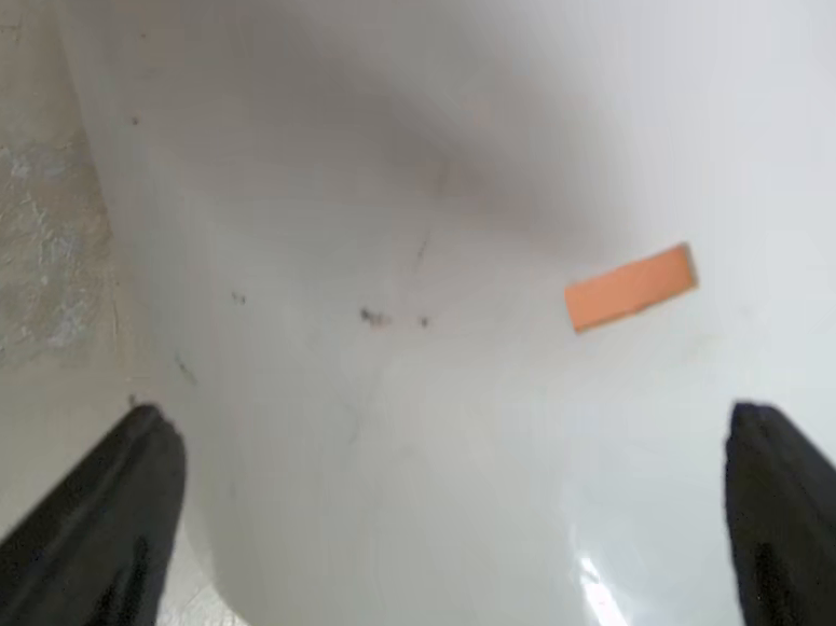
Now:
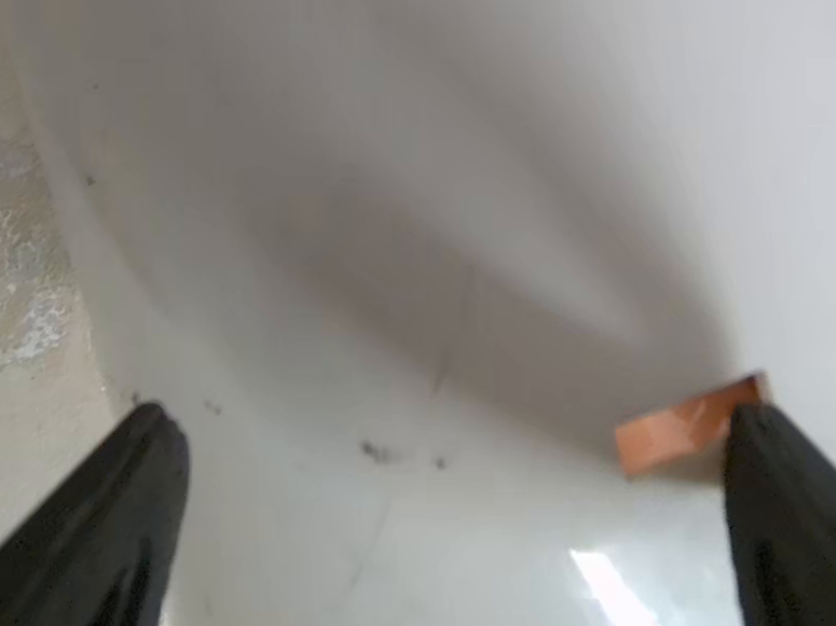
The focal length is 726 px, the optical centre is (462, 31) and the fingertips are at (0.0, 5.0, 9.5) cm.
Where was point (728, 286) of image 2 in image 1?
[653, 185]
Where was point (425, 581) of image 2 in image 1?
[415, 430]
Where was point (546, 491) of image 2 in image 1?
[511, 346]
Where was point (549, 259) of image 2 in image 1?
[505, 148]
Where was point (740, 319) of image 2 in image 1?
[665, 209]
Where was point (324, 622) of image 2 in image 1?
[329, 479]
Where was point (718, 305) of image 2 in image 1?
[647, 197]
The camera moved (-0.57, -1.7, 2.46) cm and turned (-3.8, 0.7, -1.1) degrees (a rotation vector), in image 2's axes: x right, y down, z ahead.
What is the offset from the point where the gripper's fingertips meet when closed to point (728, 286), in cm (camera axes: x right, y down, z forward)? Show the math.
In image 1: (653, 185)
Lens distortion: small
Without the rotation = (653, 185) rotated by (3.8, -0.7, 1.1) degrees = (639, 138)
Parallax in y = 138 - 286 = -148 px
Pixels from centre = 138 - 31 = 107 px
Depth = (focal length * move down - pixels from centre * move ahead) / parallax = (726 * (-1.7) - 107 * 2.46) / (-148) = (-1234.2 - 263.22) / (-148) = -1497.42 / (-148) = 10.1 cm
Right of the camera ~ 3.7 cm
Down from the camera ~ 3.3 cm
From the fingertips = (right, down, depth) - fingertips = (3.7, 3.3, 10.1) - (0.0, 5.0, 9.5) = (3.7, -1.7, 0.6) cm
If I closed now, would that point be between the fingertips? maybe
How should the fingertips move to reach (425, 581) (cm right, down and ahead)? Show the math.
In image 1: (415, 430)
Lens distortion: small
Without the rotation = (415, 430) rotated by (3.8, -0.7, 1.1) degrees = (401, 369)
Parallax in y = 369 - 581 = -212 px
Pixels from centre = 369 - 31 = 338 px
Depth = (focal length * move down - pixels from centre * move ahead) / parallax = (726 * (-1.7) - 338 * 2.46) / (-212) = (-1234.2 - 831.48) / (-212) = -2065.68 / (-212) = 9.7 cm
Right of the camera ~ -0.5 cm
Down from the camera ~ 6.9 cm
From the fingertips = (right, down, depth) - fingertips = (-0.5, 6.9, 9.7) - (0.0, 5.0, 9.5) = (-0.5, 1.9, 0.2) cm
If I closed now, would that point be between the fingertips? maybe
